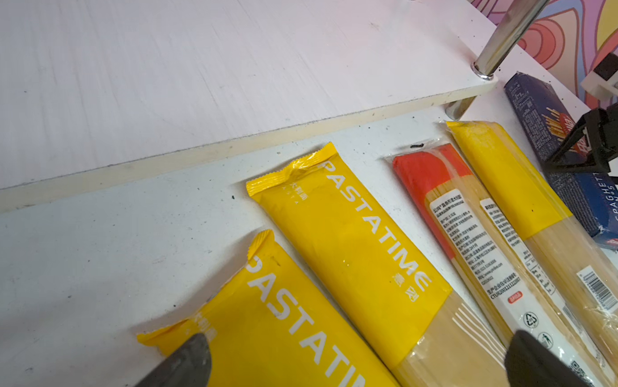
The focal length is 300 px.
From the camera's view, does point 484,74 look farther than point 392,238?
Yes

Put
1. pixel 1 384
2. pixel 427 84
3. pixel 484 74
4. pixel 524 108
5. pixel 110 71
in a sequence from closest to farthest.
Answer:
pixel 1 384, pixel 110 71, pixel 427 84, pixel 484 74, pixel 524 108

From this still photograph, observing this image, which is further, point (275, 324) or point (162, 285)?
point (162, 285)

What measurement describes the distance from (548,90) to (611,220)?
236 mm

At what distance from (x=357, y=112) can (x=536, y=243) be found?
219 millimetres

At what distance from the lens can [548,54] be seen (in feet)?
1.897

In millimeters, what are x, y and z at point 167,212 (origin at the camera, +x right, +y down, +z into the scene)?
(-99, 12, 238)

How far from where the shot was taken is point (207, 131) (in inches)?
7.85

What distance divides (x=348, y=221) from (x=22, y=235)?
203 millimetres

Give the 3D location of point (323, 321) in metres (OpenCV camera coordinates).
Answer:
(0.010, 0.074, 0.191)

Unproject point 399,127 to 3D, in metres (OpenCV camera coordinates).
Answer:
(0.110, -0.074, 0.343)

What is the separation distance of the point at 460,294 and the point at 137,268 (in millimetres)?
243

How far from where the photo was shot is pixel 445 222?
0.254 m

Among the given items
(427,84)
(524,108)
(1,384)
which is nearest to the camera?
(1,384)

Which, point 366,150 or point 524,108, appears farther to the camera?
point 524,108

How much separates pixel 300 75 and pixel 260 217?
11.3 cm

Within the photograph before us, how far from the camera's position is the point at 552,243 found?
26.6cm

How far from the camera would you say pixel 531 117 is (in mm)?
390

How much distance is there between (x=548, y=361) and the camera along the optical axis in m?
0.070

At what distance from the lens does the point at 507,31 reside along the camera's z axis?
11.22 inches

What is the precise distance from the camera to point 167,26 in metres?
0.244

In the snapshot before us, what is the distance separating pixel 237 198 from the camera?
254 mm

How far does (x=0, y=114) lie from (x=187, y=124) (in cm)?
8.3
